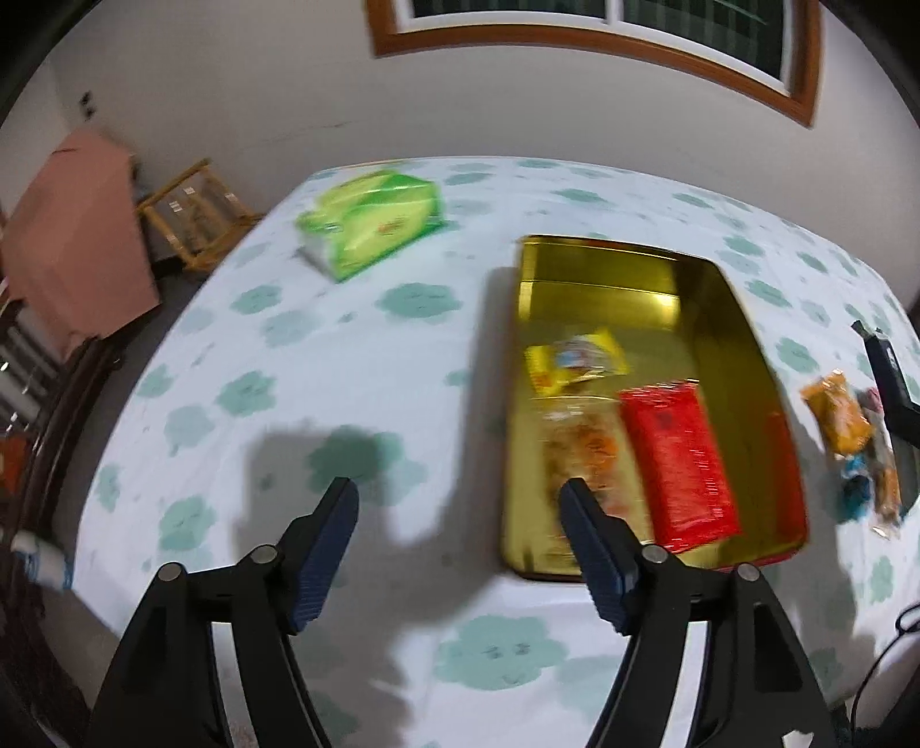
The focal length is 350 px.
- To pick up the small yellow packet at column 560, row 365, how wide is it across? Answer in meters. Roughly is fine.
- That'd be about 0.03 m.
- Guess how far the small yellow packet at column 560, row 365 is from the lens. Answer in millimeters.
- 214 mm or so.
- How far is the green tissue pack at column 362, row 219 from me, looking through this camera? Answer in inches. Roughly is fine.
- It's 12 in away.
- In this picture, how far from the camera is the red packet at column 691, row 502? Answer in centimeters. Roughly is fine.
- Depth: 16 cm.
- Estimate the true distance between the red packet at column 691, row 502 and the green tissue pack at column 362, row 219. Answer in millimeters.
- My estimate is 345 mm.
